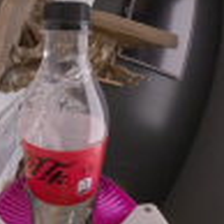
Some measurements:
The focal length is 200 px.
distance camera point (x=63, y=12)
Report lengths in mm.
Approximately 84 mm.
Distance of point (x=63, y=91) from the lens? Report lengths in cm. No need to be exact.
Approximately 9 cm.
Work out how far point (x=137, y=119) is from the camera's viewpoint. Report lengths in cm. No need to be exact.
Approximately 259 cm.
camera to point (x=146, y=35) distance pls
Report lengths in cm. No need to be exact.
Approximately 45 cm.
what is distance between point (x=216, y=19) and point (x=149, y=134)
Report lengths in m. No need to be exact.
Approximately 1.99 m.
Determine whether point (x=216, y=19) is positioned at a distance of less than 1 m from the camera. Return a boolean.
False
